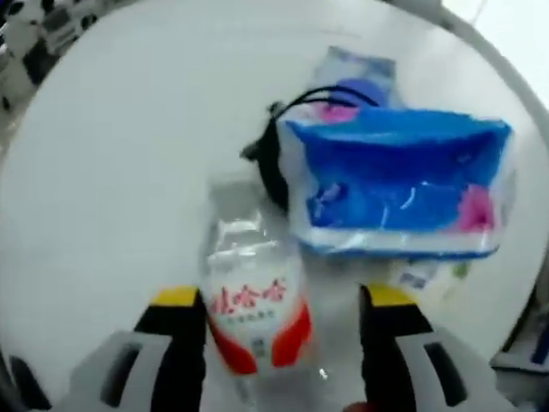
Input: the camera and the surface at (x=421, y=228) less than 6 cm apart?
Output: no
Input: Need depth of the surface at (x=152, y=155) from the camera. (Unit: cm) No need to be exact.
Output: 16 cm
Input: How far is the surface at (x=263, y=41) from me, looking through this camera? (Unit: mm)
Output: 252 mm
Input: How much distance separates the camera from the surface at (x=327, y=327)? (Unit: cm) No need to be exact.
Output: 13 cm
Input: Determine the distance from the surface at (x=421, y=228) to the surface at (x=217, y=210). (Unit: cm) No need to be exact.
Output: 13 cm
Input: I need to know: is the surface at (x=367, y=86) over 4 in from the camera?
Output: yes
